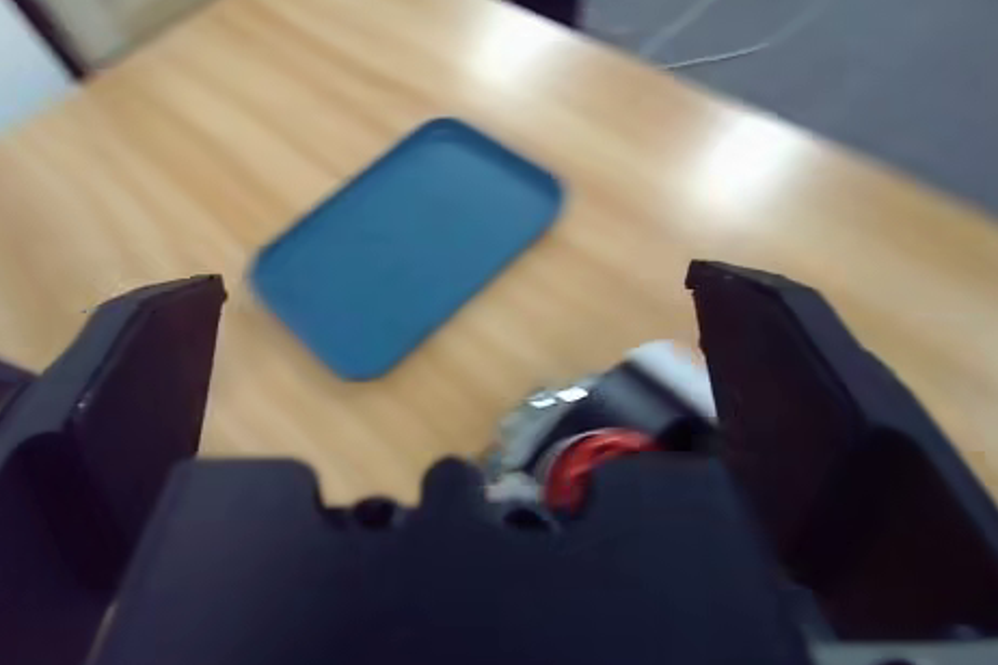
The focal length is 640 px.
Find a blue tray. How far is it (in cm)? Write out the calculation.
Location: (435, 219)
Edge pixels: (297, 334), (508, 150)
Apparent span = sqrt((508 - 297)^2 + (334 - 150)^2) = 280 px
Actual span: about 23.9 cm
Distance = focal length * actual span / apparent span = 640 * 23.9 / 280 = 54.6 cm
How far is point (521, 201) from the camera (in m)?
0.526
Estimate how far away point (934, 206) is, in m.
0.455
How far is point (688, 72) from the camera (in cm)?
167.8
